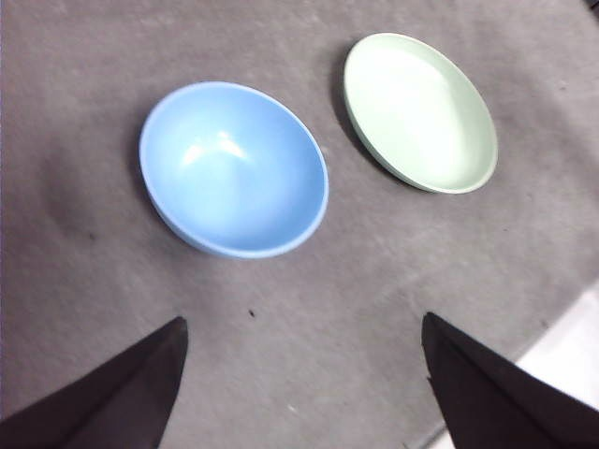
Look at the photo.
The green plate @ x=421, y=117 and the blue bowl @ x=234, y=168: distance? 9.9 in
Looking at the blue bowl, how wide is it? 5.4 in
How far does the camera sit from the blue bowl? 13.9 in
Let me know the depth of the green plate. 19.4 in
